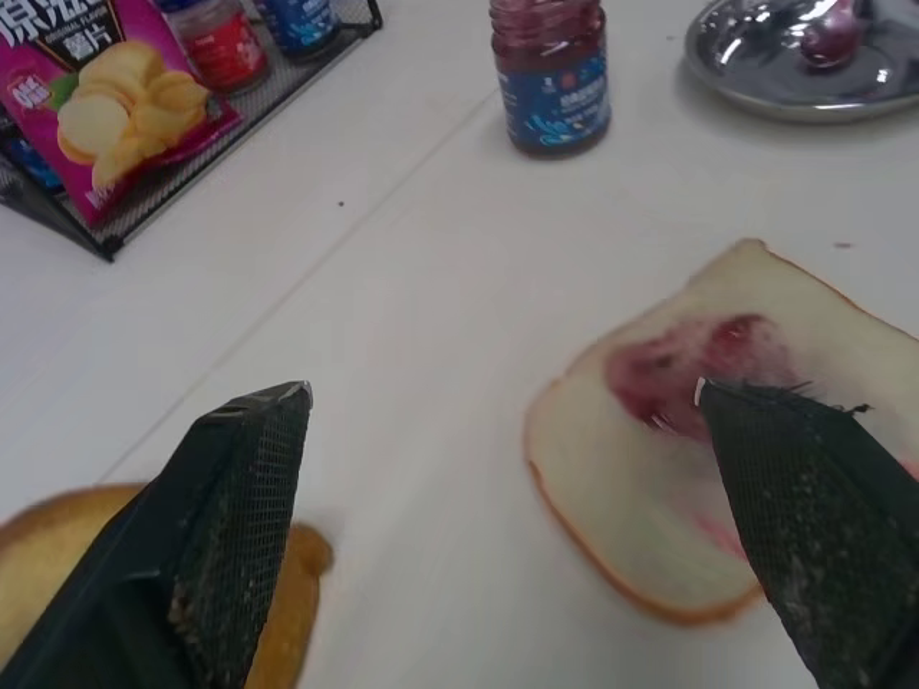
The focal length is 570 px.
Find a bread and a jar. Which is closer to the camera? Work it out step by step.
Bread: at (633, 488), depth ≈ 18.0 cm
Jar: at (547, 42), depth ≈ 26.1 cm
Depths: 18.0 < 26.1
Closer: bread
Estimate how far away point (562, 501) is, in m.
0.184
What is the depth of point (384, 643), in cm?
18.1
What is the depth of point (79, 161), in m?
0.350
